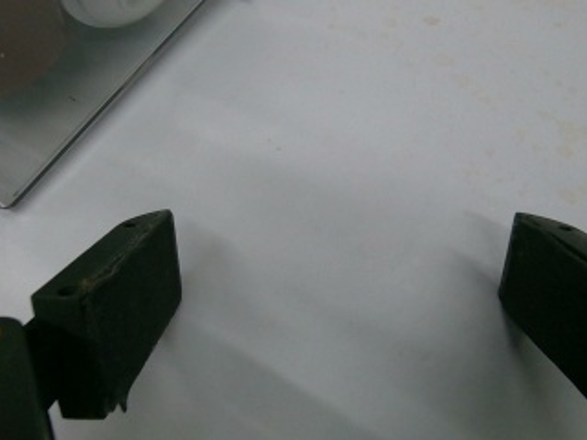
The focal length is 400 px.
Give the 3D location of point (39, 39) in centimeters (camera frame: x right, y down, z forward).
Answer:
(-10.0, -7.1, 15.9)

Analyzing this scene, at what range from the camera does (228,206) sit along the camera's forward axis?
15.3cm

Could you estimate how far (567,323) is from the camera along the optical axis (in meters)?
0.079

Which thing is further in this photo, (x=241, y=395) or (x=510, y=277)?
(x=241, y=395)

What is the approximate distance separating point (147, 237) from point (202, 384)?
0.065m

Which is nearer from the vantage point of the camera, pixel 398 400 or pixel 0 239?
pixel 398 400

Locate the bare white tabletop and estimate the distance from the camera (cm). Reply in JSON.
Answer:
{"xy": [332, 118], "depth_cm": 16.5}

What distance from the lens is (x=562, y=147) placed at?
154 mm

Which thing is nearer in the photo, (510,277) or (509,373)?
(510,277)

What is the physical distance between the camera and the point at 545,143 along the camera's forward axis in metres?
0.155

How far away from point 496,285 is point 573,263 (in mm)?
62

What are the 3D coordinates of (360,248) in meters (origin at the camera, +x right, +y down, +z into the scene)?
(0.024, 0.010, 0.144)

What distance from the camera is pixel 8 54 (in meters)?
0.154

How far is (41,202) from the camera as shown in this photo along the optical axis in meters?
0.158

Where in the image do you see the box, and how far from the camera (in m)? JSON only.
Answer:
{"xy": [10, 138], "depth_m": 0.167}

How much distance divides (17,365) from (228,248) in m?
0.091

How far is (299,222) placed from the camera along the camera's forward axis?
148mm

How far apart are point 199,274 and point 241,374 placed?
0.124ft

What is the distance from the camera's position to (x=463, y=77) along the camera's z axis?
0.556ft
